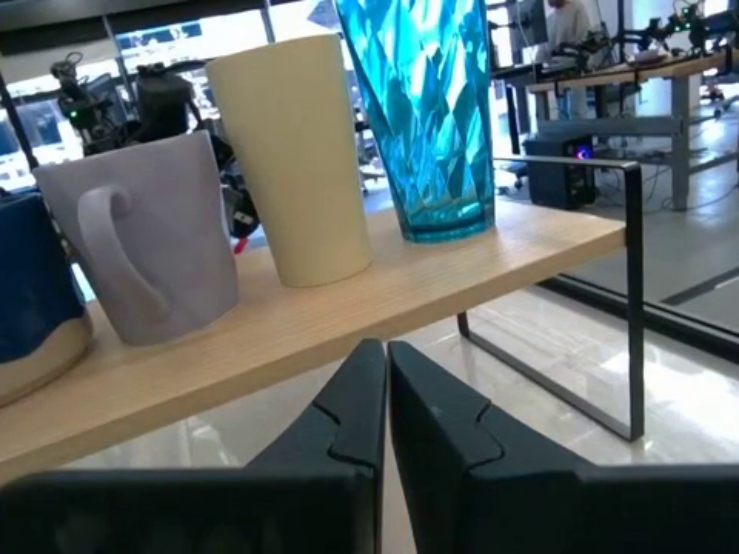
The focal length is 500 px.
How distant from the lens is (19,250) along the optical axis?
0.23 metres

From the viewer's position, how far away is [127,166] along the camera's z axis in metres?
0.22

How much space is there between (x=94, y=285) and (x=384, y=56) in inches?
7.65

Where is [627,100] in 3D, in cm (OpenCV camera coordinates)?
(185.8, -127.2, 366.0)

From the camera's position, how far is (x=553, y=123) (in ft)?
12.19

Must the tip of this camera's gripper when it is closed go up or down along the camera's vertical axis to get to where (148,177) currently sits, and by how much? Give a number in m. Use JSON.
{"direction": "up", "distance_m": 0.065}

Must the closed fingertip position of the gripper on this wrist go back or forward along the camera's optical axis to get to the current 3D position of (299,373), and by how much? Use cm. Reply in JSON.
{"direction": "forward", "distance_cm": 11.5}

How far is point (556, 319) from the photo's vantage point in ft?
1.64

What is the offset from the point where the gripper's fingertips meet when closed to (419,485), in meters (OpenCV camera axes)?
(0.002, 0.015, -0.029)

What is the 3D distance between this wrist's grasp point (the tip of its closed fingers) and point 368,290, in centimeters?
16.1

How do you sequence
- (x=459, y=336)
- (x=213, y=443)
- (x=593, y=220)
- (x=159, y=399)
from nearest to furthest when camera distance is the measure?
(x=159, y=399), (x=593, y=220), (x=213, y=443), (x=459, y=336)

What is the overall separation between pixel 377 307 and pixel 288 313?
1.93 inches

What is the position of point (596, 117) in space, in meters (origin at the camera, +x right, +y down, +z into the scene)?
(1.647, -1.158, 3.682)

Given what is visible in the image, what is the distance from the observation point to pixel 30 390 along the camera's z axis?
0.760ft

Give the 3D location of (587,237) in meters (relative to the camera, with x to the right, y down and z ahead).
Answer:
(0.119, -0.022, 0.278)

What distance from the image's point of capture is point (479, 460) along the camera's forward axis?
0.201ft

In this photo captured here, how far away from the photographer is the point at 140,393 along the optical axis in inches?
8.43

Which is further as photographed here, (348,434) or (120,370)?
(120,370)

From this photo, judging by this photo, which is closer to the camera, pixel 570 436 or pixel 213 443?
pixel 570 436

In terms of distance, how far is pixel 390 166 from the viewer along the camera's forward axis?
31.5cm

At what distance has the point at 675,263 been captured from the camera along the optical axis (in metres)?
2.55

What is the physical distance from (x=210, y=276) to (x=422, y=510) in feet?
0.69

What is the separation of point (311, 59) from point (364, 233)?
0.333 ft

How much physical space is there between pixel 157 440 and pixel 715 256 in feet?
9.29

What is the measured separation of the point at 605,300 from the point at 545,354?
0.347 feet

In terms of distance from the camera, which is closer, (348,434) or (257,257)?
(348,434)

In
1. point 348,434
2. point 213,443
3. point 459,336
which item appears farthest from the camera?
point 459,336
